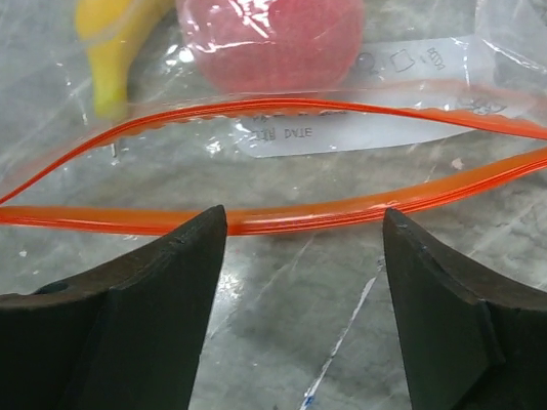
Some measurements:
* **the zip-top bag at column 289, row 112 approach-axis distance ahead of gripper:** 59 millimeters
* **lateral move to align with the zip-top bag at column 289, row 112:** 8 millimeters to the left
